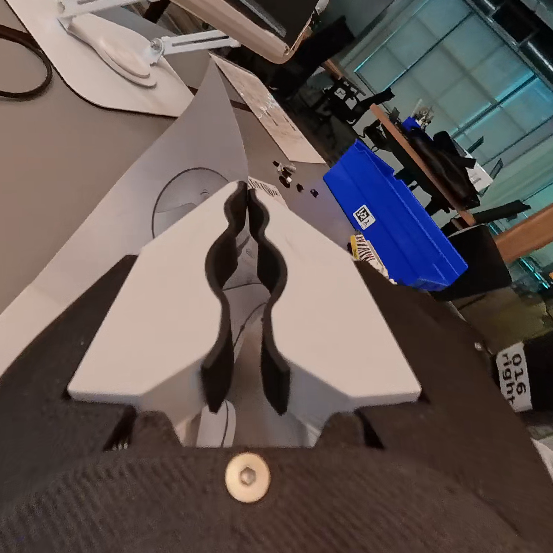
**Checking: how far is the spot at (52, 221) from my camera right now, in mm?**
225 mm

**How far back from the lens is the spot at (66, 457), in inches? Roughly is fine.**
2 in

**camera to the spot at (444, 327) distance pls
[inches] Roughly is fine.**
10 in

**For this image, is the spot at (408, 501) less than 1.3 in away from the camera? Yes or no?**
No

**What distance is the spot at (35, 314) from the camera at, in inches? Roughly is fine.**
7 in

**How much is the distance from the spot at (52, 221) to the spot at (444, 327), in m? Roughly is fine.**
0.26 m

